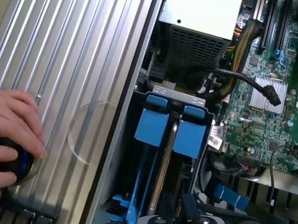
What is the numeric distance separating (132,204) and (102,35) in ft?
0.89

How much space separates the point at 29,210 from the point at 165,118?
252mm

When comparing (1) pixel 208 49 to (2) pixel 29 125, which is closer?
(1) pixel 208 49

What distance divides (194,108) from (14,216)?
280 millimetres

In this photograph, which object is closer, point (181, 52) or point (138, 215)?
point (138, 215)

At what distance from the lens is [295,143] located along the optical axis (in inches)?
13.03

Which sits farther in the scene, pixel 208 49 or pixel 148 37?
pixel 208 49

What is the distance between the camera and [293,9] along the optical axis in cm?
35.6

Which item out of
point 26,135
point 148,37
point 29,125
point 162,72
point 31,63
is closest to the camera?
point 148,37

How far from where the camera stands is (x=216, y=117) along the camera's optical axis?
0.29 m

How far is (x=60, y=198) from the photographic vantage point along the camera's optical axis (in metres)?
0.36

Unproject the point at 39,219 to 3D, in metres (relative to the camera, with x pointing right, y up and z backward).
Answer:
(-0.142, -0.139, -0.332)

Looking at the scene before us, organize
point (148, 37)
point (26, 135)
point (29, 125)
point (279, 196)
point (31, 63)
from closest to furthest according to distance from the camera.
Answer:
point (148, 37)
point (279, 196)
point (26, 135)
point (29, 125)
point (31, 63)

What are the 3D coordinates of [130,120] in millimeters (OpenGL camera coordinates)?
(-16, -7, -215)

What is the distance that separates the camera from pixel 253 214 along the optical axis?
0.17 metres

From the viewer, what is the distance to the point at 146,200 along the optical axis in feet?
0.72

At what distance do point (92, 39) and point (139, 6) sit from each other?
0.09m

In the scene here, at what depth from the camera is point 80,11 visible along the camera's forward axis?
402 millimetres

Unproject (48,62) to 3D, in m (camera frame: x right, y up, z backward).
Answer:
(-0.154, 0.076, -0.392)

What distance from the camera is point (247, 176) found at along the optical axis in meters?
0.34

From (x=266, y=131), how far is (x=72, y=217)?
292 millimetres

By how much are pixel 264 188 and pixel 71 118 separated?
10.68 inches

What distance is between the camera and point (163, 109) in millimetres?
218
